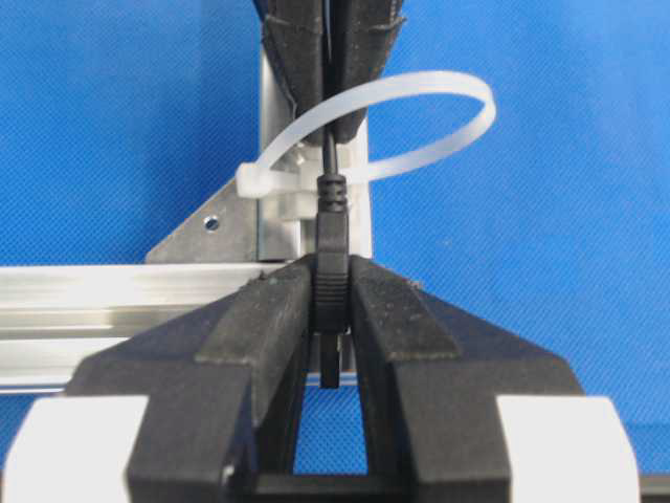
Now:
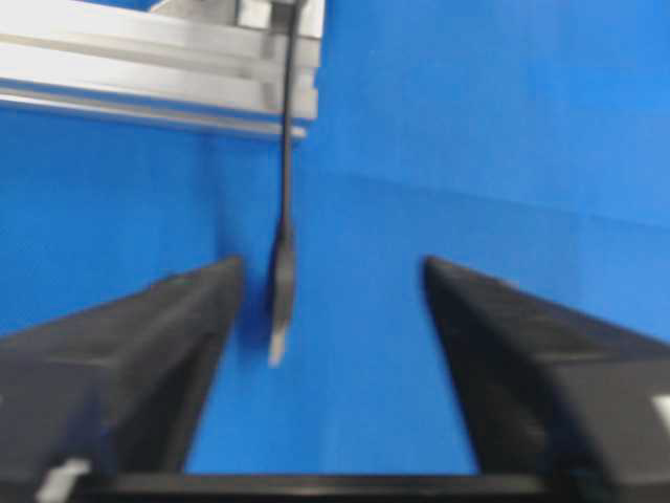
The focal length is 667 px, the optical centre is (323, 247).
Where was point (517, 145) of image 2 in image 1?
[668, 335]
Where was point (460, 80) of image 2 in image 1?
[572, 256]
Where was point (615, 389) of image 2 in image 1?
on the gripper
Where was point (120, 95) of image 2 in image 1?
hidden
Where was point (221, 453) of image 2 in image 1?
out of view
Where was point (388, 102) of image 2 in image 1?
[479, 305]
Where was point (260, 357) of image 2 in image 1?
out of view
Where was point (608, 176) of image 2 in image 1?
out of view
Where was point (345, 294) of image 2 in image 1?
out of view
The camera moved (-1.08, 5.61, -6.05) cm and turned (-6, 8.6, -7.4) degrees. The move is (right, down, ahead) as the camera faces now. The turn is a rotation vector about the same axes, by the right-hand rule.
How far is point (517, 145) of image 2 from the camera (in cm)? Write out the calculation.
Same point in image 1: (668, 335)
Lens distortion: small
Without the rotation = (668, 335) rotated by (6, -8.6, 7.4) degrees = (538, 296)
Disparity in y = 296 - 145 = 151 px
Pixels from centre = 296 - 247 = 49 px
Depth = (focal length × move down - pixels from centre × move ahead) / disparity = (667 × 5.61 - 49 × (-6.05)) / 151 = (3741.87 - (-296.45)) / 151 = 4038.32 / 151 = 26.7 cm
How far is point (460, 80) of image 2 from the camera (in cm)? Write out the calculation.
Same point in image 1: (572, 256)
Lens distortion: small
Without the rotation = (572, 256) rotated by (6, -8.6, 7.4) degrees = (465, 212)
Disparity in y = 212 - 80 = 132 px
Pixels from centre = 212 - 247 = -35 px
Depth = (focal length × move down - pixels from centre × move ahead) / disparity = (667 × 5.61 - (-35) × (-6.05)) / 132 = (3741.87 - 211.75) / 132 = 3530.12 / 132 = 26.7 cm
